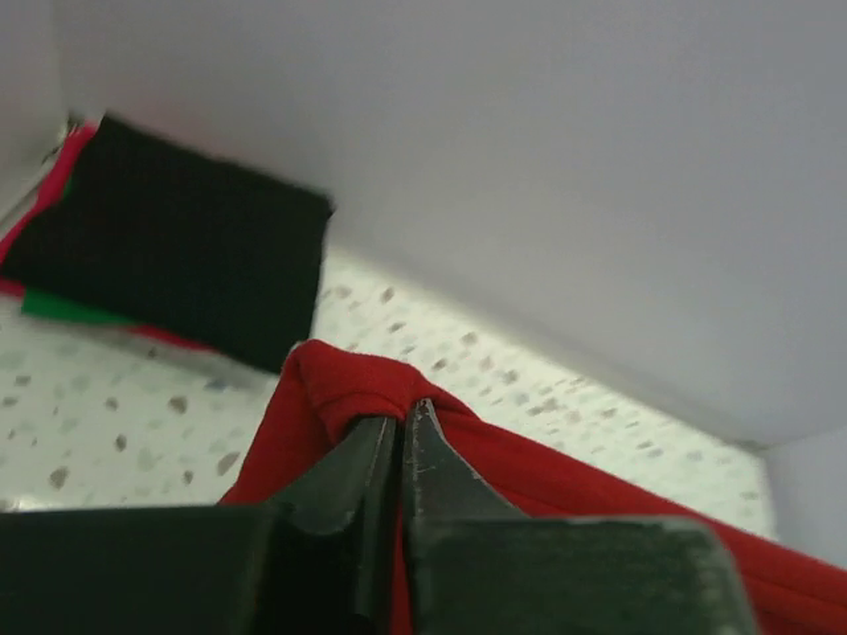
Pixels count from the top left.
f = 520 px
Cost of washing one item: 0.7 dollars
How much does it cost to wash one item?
0.7 dollars
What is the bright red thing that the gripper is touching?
It is a piece of red cloth.
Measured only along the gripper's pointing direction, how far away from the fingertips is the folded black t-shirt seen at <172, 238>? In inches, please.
11.8
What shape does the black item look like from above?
It looks roughly rectangular.
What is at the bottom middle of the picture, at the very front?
The gripper's dark fingers
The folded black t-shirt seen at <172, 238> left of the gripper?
Yes
